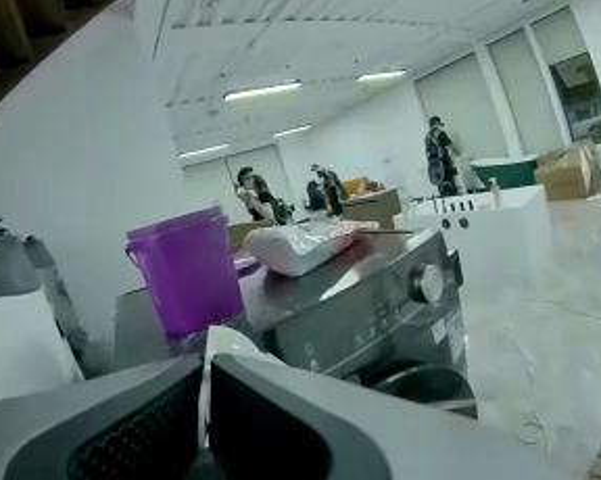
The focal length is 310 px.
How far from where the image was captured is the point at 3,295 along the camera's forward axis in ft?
1.192

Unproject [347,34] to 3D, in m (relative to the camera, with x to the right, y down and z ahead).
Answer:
(0.688, -2.477, 3.484)

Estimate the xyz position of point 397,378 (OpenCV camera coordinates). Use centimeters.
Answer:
(15.3, 21.1, 48.1)

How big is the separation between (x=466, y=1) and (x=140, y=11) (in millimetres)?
4053

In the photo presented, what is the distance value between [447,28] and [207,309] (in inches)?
214.35

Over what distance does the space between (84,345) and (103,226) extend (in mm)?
657

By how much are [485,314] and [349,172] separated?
392.9cm

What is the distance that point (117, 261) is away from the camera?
1575 mm

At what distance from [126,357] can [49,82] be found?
174.8cm

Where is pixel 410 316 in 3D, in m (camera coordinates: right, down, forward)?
(0.182, 0.125, 0.528)

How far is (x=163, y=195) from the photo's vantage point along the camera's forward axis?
1747mm

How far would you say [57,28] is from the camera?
1158 mm

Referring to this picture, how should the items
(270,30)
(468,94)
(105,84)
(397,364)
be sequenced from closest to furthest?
(397,364), (105,84), (270,30), (468,94)

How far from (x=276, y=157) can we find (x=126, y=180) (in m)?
4.206

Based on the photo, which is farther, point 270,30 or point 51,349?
point 270,30

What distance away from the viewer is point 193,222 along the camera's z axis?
415 mm

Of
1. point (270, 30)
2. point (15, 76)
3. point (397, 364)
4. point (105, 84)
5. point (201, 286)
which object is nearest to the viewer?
point (201, 286)

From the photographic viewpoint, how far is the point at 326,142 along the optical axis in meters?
5.625

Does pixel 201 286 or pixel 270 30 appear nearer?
pixel 201 286

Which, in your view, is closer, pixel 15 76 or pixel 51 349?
pixel 51 349

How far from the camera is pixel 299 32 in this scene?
3.062 meters

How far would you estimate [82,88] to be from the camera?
1.369 meters

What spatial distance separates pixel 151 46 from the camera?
1.977m
